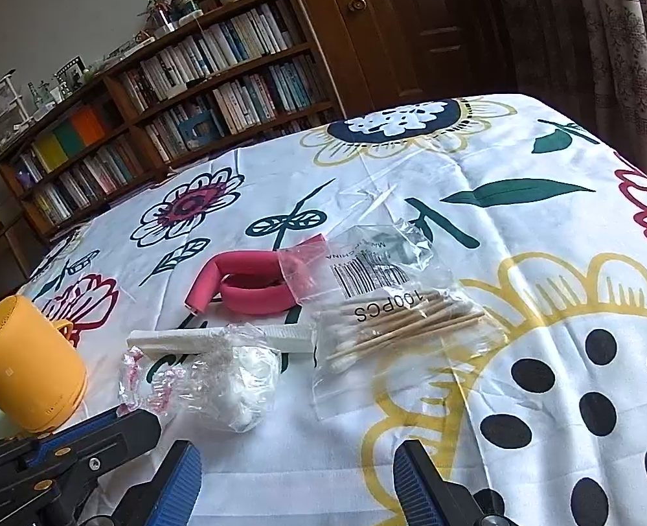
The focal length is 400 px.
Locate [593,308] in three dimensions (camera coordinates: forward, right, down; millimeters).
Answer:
(161, 131, 15)

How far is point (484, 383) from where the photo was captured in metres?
0.151

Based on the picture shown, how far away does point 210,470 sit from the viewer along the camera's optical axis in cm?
15.6

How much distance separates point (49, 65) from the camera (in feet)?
4.645

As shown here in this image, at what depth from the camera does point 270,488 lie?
0.465 feet

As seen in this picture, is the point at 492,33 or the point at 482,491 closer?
the point at 482,491

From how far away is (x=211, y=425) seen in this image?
177 mm

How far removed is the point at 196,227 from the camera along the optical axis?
0.368m

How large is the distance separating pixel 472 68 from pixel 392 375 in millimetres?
1752

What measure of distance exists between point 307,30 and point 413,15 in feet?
1.648

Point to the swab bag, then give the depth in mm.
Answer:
[400, 320], 179 mm

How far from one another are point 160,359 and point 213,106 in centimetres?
149.6

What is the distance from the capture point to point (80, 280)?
0.387 m

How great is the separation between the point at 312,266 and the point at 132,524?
15.6cm

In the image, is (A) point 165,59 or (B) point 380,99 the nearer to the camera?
(A) point 165,59

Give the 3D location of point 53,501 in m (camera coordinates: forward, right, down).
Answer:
(0.080, -0.079, 0.065)

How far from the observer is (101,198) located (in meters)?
1.685

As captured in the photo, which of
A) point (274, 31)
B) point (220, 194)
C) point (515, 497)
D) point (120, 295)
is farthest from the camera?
point (274, 31)

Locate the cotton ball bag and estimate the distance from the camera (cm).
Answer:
(246, 378), 16.1 cm
